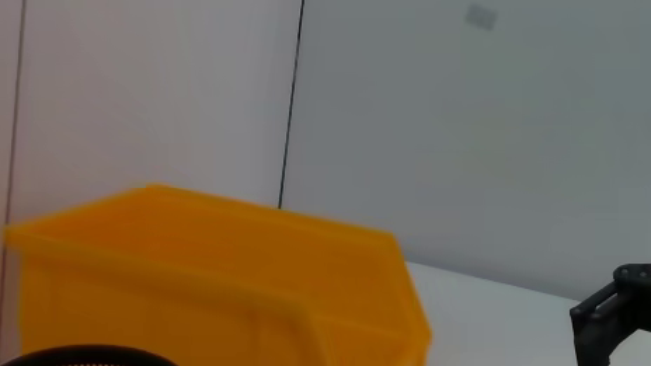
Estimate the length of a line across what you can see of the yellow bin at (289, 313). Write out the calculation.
Real span ≈ 23.3 cm
Opposite edges: (21, 266), (427, 349)
Span in the image = sqrt((427 - 21)^2 + (349 - 266)^2) = 414 px
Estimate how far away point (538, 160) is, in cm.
85.5
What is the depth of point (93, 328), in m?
0.462
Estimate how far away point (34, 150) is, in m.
0.571
